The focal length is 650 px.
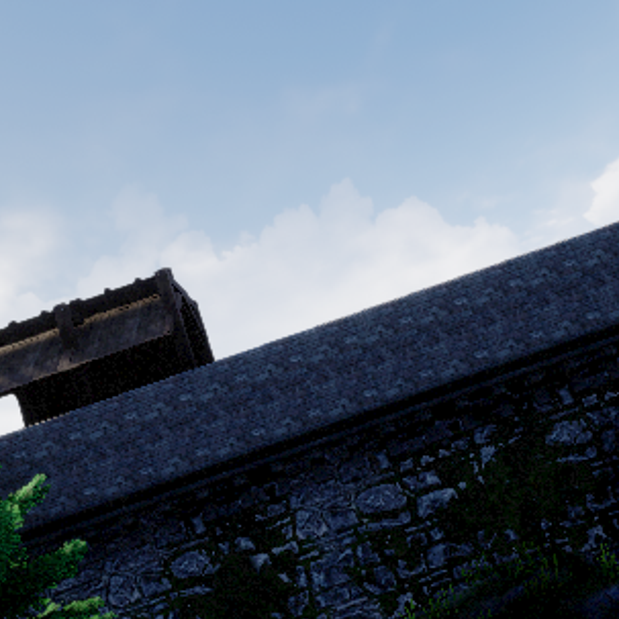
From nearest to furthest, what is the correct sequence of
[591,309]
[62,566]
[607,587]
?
[62,566] < [607,587] < [591,309]

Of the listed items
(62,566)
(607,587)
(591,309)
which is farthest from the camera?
(591,309)

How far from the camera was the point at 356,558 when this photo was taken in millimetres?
15693

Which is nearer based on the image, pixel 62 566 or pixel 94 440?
pixel 62 566

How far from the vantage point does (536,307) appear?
54.3ft

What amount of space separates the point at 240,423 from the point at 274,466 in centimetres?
141

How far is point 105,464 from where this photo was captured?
54.9ft

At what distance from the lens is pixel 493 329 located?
54.2ft

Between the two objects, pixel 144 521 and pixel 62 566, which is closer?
pixel 62 566

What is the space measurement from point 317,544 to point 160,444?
4.75m

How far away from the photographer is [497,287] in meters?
16.8

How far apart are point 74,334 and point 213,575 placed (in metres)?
7.83

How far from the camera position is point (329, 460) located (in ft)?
54.2

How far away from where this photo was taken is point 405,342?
1671 centimetres

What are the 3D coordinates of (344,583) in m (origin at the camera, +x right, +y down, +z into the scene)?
(0.89, 6.88, 15.57)

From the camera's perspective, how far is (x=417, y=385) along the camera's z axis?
16.3 metres

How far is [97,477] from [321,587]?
634 cm

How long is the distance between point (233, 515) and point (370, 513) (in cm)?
351

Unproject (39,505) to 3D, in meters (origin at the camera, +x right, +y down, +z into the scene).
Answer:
(-6.76, 5.07, 16.63)

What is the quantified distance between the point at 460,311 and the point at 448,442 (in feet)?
11.1

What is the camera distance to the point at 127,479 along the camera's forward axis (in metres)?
16.6

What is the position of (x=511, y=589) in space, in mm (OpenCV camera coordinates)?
(3906, 5411, 11734)
